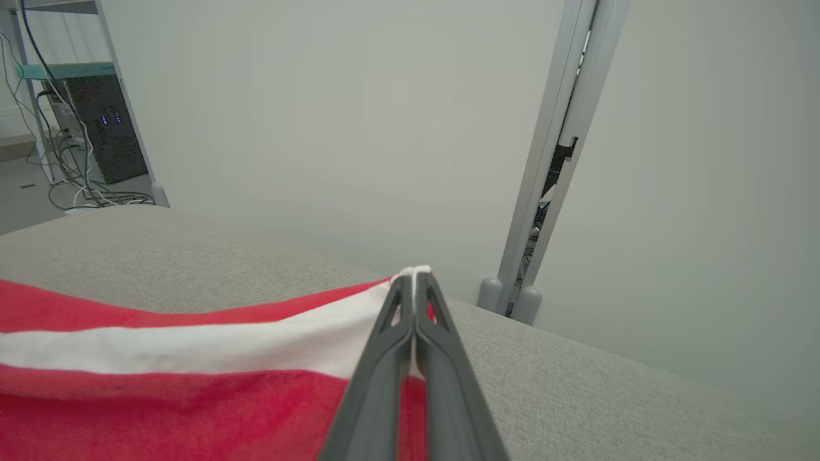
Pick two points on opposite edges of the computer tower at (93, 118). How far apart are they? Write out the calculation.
True size ≈ 42.1 cm
Edges: (79, 76), (114, 182)
Apparent size = √((114 - 79)² + (182 - 76)²) = 112 px
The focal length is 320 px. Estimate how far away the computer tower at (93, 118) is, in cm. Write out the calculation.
Depth = focal length · true size / apparent size = 320 · 42.1 / 112 = 120.3 cm
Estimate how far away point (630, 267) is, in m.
0.488
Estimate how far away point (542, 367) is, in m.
0.264
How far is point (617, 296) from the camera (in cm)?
51.3
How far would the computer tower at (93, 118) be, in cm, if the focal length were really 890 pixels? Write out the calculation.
Depth = focal length · true size / apparent size = 890 · 42.1 / 112 = 334.5 cm
